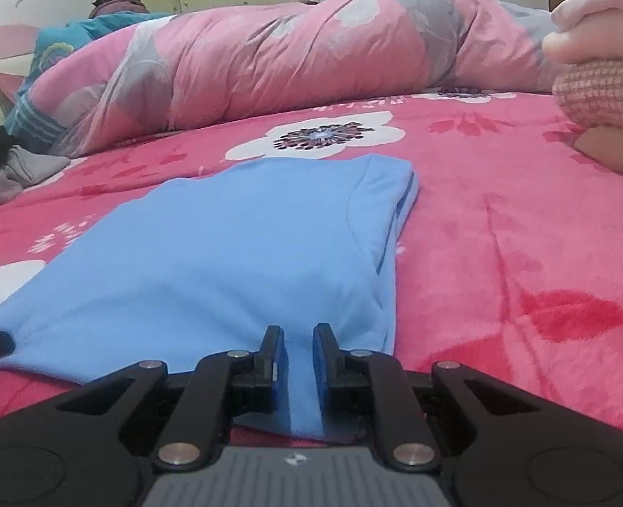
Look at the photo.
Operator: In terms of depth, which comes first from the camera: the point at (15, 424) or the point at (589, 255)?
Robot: point at (15, 424)
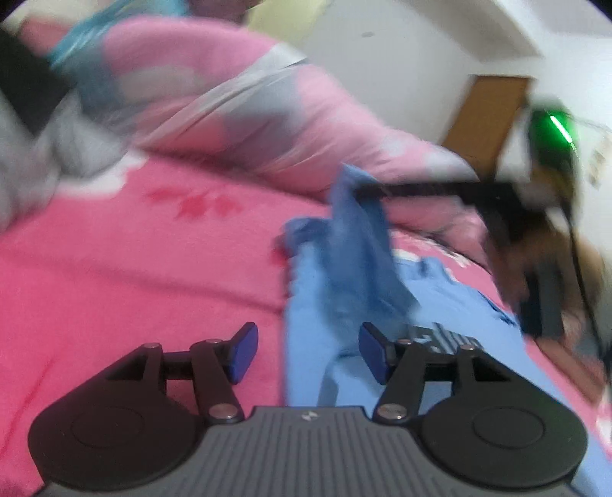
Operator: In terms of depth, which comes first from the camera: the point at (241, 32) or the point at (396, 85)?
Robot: point at (241, 32)
